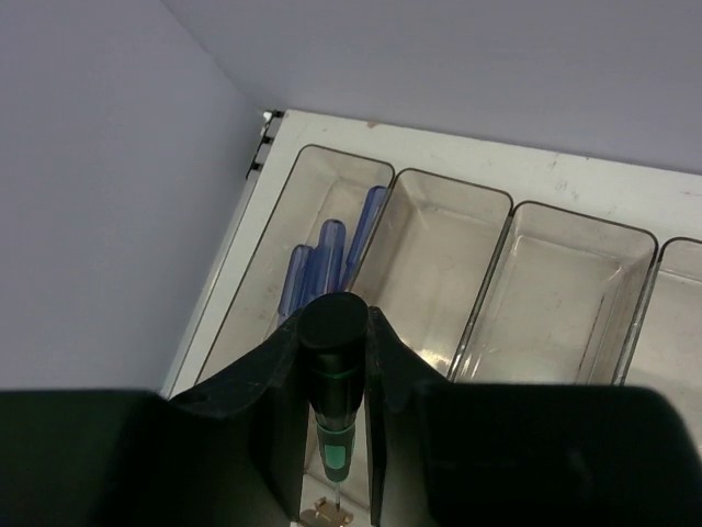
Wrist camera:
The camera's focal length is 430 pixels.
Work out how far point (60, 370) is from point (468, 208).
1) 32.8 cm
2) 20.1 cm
1
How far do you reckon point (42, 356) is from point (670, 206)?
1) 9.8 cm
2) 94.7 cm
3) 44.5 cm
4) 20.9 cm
3
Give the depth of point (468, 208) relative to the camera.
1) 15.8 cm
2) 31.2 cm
2
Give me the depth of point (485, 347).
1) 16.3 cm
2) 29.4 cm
2
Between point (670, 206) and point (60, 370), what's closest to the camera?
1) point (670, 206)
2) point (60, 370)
1
